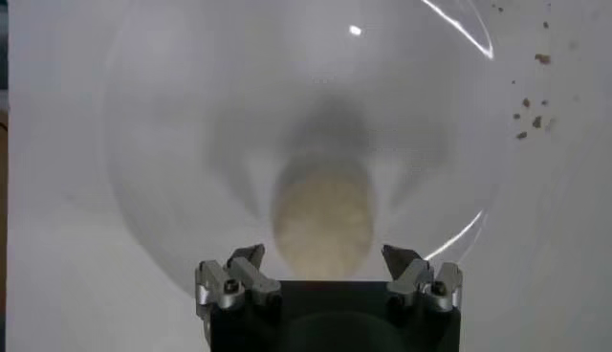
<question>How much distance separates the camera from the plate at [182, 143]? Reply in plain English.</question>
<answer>Roughly 25.1 cm from the viewpoint.</answer>
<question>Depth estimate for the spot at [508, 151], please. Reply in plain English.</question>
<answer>Close to 27.7 cm.</answer>
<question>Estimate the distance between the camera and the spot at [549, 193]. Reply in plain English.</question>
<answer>The spot at [549, 193] sits about 28.3 cm away.</answer>
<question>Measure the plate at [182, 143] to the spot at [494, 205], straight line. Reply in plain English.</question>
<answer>Roughly 27.5 cm.</answer>
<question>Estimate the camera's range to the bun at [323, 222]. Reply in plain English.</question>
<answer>Looks like 25.9 cm.</answer>
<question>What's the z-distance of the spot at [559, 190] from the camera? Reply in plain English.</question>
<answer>I'd say 28.4 cm.</answer>
